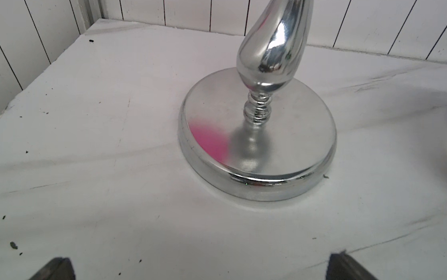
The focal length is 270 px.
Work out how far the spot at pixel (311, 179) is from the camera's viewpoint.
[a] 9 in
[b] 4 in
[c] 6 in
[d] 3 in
[a]
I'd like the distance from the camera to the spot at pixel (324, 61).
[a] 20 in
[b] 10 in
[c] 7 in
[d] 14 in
[d]
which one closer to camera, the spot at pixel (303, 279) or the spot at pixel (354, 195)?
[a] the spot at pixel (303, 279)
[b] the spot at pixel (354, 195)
[a]
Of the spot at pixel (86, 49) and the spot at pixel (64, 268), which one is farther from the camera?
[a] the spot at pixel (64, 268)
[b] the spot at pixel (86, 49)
[b]
